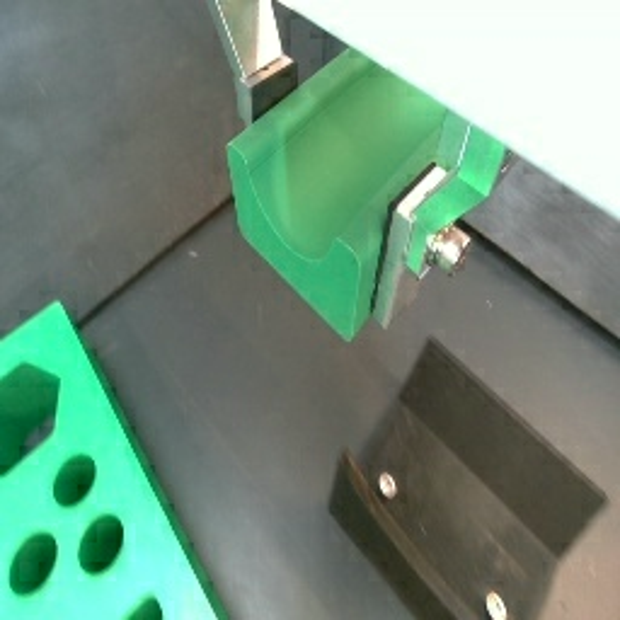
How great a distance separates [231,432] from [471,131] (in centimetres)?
21.7

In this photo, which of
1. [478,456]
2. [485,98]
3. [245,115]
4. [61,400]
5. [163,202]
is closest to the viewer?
[485,98]

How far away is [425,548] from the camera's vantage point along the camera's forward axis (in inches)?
8.94

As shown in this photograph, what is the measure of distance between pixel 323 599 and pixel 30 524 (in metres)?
0.160

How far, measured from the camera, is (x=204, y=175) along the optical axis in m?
0.339

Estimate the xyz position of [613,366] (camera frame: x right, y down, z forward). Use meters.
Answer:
(0.241, 0.031, 0.291)

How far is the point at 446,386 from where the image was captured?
25.2 centimetres

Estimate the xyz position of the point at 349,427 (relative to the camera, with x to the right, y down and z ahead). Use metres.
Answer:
(0.033, 0.061, 0.267)

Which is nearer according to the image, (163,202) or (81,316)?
(81,316)

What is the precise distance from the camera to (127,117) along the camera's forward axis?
0.301 meters

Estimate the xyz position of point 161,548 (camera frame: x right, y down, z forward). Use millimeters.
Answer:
(-70, 87, 186)

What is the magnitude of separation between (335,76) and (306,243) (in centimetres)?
5.6

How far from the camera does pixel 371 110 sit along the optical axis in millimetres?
162

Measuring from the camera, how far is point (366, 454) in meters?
0.252

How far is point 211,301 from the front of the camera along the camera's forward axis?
312 millimetres

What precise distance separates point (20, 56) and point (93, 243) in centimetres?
10.4

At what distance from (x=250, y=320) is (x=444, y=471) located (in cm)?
16.3

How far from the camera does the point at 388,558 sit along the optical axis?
200mm

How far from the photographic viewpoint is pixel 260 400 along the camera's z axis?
0.903 ft

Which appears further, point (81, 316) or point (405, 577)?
point (81, 316)

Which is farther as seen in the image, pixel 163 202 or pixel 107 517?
pixel 163 202

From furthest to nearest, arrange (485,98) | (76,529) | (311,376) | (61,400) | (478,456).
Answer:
1. (311,376)
2. (478,456)
3. (61,400)
4. (76,529)
5. (485,98)

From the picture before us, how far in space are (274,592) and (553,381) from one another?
23.2 centimetres
